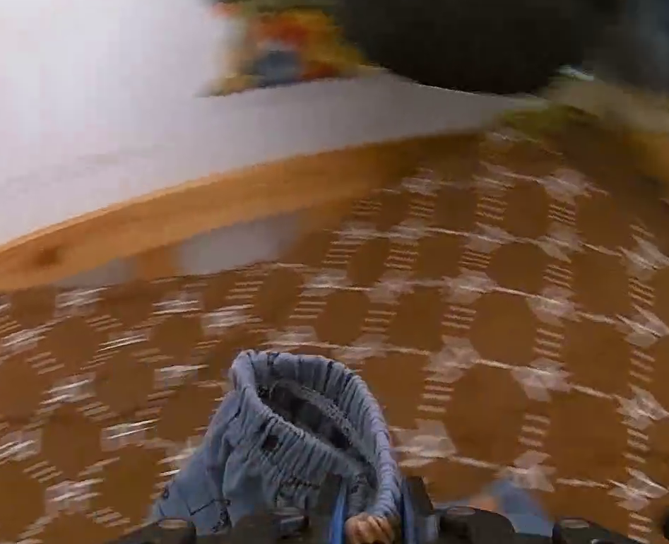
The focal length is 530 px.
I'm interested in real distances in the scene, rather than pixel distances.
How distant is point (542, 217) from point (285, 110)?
328 mm

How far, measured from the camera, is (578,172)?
0.47m

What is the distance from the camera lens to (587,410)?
1.071 ft

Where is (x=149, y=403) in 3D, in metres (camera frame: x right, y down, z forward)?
(-0.155, 0.103, 0.408)

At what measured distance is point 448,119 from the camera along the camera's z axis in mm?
710

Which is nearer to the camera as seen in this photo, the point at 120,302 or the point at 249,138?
the point at 120,302

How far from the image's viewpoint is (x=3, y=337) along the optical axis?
1.390ft

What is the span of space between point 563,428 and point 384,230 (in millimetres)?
282

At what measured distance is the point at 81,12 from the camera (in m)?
0.50

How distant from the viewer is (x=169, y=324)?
48.5 centimetres

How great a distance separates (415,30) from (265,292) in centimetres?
27.5

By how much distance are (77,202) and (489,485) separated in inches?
19.70

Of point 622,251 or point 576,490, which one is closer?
point 576,490

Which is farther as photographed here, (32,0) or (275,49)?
(275,49)

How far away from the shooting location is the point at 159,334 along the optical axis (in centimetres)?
47.2

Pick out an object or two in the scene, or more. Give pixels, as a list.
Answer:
- gathered elastic waistband (307, 429)

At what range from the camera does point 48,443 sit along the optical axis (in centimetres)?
36.3

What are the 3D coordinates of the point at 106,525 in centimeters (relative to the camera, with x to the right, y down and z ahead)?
(-16.3, 16.8, 31.1)
